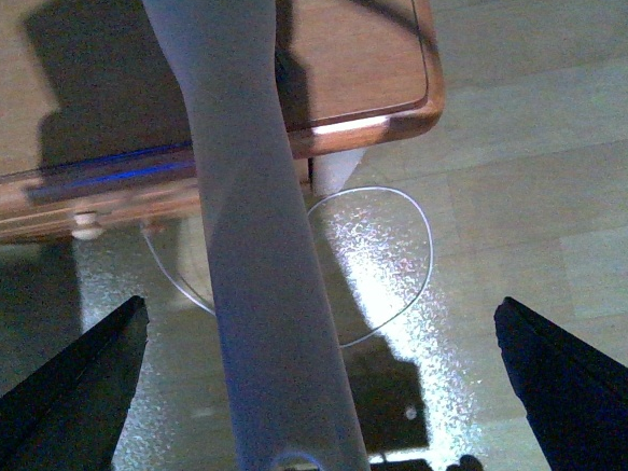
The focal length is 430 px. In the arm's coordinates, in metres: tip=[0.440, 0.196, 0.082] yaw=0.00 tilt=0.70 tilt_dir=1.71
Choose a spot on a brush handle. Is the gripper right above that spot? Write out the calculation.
Brush handle: at (252, 224)
Spot straight below the gripper: (317, 313)
Offset right in the image: about -0.014 m
Offset up in the image: about 0.019 m
Image right, in the arm's axes = (cos(yaw), sin(yaw)) = (cos(0.00), sin(0.00)) = (1.000, 0.000)
Image up, in the arm's axes = (-sin(yaw), cos(yaw)) = (0.000, 1.000)
Move = offset right * image right + offset up * image up = -0.014 * (1.000, 0.000) + 0.019 * (0.000, 1.000) = (-0.014, 0.019) m
Target = tip + move = (0.440, 0.196) + (-0.014, 0.019) = (0.426, 0.215) m
Distance to move = sqrt((-0.014)^2 + 0.019^2) = 0.024 m
Lined up (within 0.02 m)? 0.024 >= 0.02, so no
